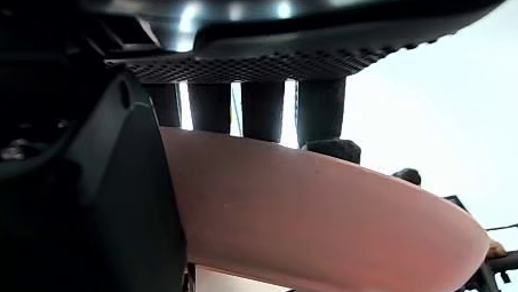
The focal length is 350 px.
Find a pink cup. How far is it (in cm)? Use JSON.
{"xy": [324, 225], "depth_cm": 8.4}
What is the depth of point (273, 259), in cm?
8.2
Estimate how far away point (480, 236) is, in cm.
9.3
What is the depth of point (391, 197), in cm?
8.8
